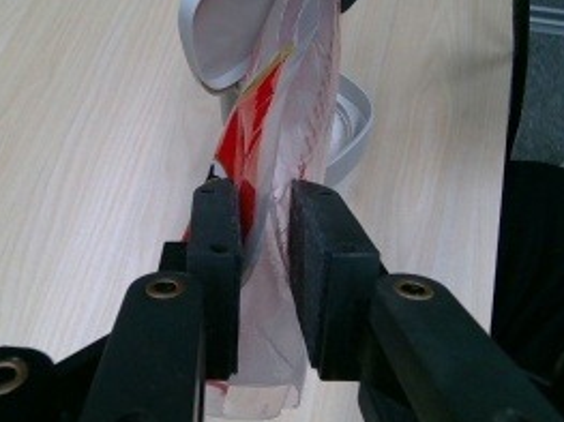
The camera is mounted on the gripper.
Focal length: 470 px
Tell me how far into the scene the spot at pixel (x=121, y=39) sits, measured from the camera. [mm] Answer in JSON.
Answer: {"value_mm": 450}
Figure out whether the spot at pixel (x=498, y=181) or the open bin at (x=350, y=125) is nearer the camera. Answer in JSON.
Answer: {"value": "open bin at (x=350, y=125)"}
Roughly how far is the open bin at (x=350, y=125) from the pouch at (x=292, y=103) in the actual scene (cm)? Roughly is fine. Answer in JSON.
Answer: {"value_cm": 18}
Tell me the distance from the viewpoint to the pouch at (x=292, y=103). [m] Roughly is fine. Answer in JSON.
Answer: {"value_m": 0.12}
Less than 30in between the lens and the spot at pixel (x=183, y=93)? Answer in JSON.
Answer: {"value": true}
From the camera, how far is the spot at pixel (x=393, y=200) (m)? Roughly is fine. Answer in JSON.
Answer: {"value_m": 0.38}
